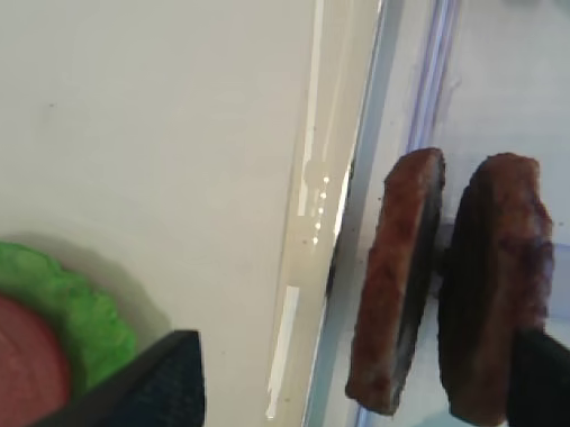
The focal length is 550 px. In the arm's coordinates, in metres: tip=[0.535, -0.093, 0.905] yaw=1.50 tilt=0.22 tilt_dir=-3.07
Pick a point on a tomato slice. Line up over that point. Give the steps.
Tomato slice: pixel (30, 362)
Spot straight below the gripper: (358, 323)
Offset right in the picture: about -0.129 m
Offset up in the picture: about -0.032 m
Picture right, in the arm's axes = (cos(yaw), sin(yaw)) = (cos(1.50), sin(1.50)) = (0.071, 0.997)
Picture up, in the arm's axes = (-sin(yaw), cos(yaw)) = (-0.997, 0.071)
Move = offset right * picture right + offset up * picture up = -0.129 * (0.071, 0.997) + (-0.032) * (-0.997, 0.071) = (0.023, -0.131) m
New position = tip + move = (0.535, -0.093) + (0.023, -0.131) = (0.558, -0.224) m
Length of the move = sqrt(0.023^2 + (-0.131)^2) = 0.133 m
Lined up before moving (within 0.02 m)? 0.133 >= 0.02, so no
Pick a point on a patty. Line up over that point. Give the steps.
Patty: pixel (495, 291)
Spot straight below the gripper: (358, 323)
Offset right in the picture: about 0.037 m
Offset up in the picture: about 0.011 m
Picture right, in the arm's axes = (cos(yaw), sin(yaw)) = (cos(1.50), sin(1.50)) = (0.071, 0.997)
Picture up, in the arm's axes = (-sin(yaw), cos(yaw)) = (-0.997, 0.071)
Move = offset right * picture right + offset up * picture up = 0.037 * (0.071, 0.997) + 0.011 * (-0.997, 0.071) = (-0.008, 0.038) m
New position = tip + move = (0.535, -0.093) + (-0.008, 0.038) = (0.527, -0.055) m
Length of the move = sqrt((-0.008)^2 + 0.038^2) = 0.039 m
Lined up before moving (within 0.02 m)? 0.039 >= 0.02, so no
